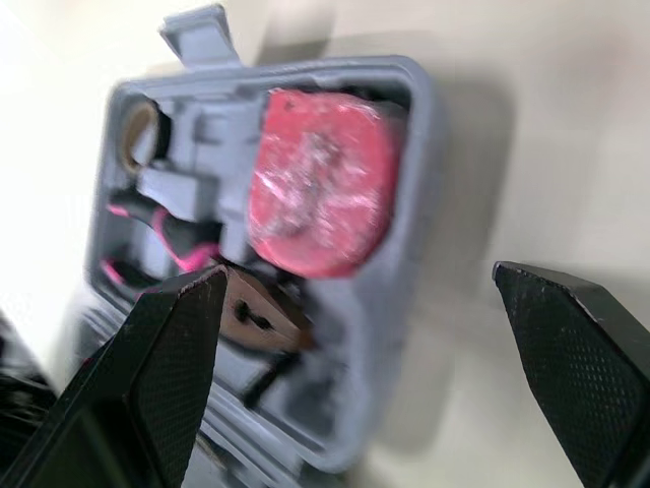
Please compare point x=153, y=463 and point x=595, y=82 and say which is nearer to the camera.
Point x=153, y=463
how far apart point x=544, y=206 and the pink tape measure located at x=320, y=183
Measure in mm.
62 millimetres
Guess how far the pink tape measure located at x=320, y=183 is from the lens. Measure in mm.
122 millimetres
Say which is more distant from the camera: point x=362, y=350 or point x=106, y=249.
Point x=106, y=249
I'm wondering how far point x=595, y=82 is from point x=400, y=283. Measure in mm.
66 millimetres
